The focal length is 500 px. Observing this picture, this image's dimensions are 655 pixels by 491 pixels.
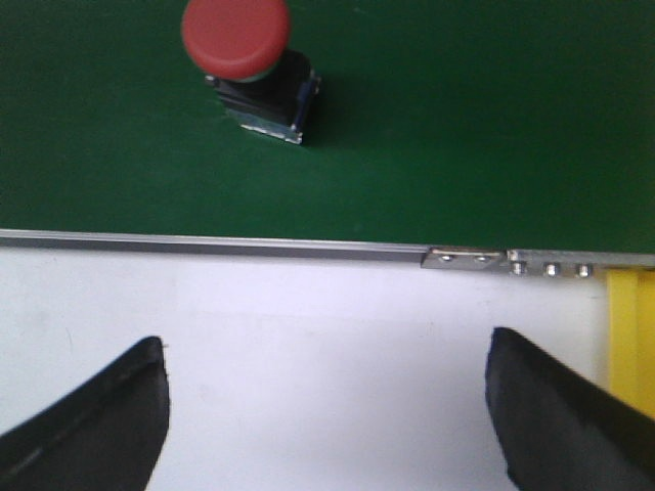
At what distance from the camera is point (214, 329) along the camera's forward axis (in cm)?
29.9

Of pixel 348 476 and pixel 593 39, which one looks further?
pixel 348 476

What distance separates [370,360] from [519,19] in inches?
7.46

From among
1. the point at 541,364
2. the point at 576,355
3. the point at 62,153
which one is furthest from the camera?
the point at 576,355

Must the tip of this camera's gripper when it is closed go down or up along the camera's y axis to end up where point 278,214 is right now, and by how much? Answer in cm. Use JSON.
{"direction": "up", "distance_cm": 4.1}

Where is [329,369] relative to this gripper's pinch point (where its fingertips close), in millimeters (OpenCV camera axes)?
(0, 45, 170)

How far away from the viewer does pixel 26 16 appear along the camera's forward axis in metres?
0.266

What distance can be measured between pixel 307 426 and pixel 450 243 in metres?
0.135

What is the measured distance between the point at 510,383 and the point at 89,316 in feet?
0.900

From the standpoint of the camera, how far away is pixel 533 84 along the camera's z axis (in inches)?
9.19

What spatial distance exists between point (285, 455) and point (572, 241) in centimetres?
18.7

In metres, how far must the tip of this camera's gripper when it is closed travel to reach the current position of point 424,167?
0.139

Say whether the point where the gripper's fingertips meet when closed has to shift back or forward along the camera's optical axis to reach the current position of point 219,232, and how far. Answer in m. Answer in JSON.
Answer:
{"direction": "forward", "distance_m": 0.121}

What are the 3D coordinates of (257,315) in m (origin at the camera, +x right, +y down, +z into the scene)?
(-0.039, 0.048, 0.297)

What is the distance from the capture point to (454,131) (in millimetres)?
234

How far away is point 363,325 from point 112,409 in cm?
21.2

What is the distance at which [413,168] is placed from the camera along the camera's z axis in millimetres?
233

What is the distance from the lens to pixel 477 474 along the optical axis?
0.270 metres

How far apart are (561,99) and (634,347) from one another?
12.5 cm

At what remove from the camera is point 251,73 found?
16.6 centimetres

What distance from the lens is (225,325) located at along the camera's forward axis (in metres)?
0.298

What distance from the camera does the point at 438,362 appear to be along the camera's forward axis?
0.280 metres

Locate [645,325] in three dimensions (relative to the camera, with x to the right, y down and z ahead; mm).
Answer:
(171, 49, 271)

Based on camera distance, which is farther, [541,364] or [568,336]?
[568,336]

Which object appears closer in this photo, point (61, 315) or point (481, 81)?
point (481, 81)

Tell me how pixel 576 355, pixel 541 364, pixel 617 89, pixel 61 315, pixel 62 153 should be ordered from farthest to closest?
pixel 61 315
pixel 576 355
pixel 62 153
pixel 617 89
pixel 541 364

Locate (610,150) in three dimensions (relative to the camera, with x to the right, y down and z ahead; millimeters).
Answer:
(127, -37, 225)
